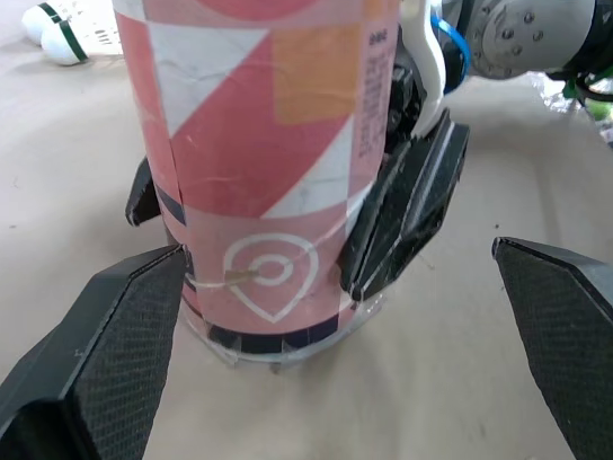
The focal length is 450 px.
Q1. Let me know the depth of the surface at (469, 457). Round it. Tell me briefly.
A1. I'd estimate 11 centimeters.

Q2. Give the depth of the surface at (185, 327) relative to the camera. Round it. Tell me briefly.
A2. The depth is 14 centimeters.

Q3. Give the depth of the surface at (92, 74) relative to the camera. Round it. Tell me briefly.
A3. Looks like 29 centimeters.

Q4. Find the distance between the surface at (286, 303) and the camera. Round it. Tell me briefly.
A4. The depth is 12 centimeters.

Q5. If you stretched a string from the surface at (305, 175) straight to the surface at (286, 303), how long would it be? Round it. Tell me briefly.
A5. Straight line: 4 centimeters.

Q6. Which is closest to the camera between the surface at (371, 354) and the surface at (349, 124)? Tell me briefly.
A6. That's the surface at (349, 124).

Q7. What's the distance from my viewpoint to the surface at (305, 175)? Round it. Tell me briefly.
A7. I'd estimate 10 centimeters.

